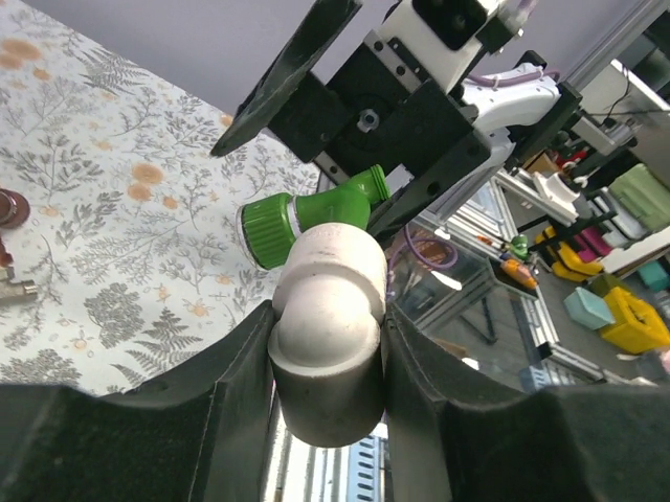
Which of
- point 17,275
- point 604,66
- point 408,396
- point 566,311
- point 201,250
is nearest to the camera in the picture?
point 408,396

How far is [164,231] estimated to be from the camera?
507mm

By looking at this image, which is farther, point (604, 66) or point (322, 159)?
point (604, 66)

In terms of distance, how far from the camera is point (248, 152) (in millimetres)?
704

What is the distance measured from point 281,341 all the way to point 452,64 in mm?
209

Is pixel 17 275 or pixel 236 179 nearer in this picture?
pixel 17 275

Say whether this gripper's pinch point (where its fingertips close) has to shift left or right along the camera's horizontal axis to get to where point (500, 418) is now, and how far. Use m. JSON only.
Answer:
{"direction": "right", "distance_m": 0.021}

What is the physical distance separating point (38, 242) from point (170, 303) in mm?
144

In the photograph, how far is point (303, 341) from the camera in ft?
0.36

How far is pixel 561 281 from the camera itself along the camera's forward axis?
3226 mm

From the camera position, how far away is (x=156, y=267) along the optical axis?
47.0 centimetres

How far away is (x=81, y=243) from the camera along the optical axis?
438 millimetres

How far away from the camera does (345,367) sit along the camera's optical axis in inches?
4.27

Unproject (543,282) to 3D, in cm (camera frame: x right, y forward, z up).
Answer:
(154.9, 303.9, -19.9)

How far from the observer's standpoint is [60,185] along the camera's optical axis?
47.0cm

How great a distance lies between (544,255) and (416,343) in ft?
11.68

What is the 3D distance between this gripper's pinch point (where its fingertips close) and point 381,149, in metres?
0.15

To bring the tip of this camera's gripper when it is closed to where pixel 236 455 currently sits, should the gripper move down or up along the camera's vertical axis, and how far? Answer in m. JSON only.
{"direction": "down", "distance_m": 0.020}

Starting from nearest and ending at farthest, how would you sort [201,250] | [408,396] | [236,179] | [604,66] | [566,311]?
[408,396] → [201,250] → [236,179] → [604,66] → [566,311]

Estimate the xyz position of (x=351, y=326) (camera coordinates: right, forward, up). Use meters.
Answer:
(0.004, 0.111, -0.019)

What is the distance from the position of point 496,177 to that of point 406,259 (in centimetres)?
70.0

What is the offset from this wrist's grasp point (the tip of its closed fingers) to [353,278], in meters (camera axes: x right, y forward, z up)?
(0.008, -0.028, 0.012)

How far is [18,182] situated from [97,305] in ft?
0.58

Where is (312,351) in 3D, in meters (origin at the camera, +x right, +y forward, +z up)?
(-0.007, 0.108, -0.025)

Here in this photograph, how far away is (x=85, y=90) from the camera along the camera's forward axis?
589 millimetres

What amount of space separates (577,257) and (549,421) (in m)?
3.63

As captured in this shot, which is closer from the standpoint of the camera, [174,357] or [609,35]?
[174,357]
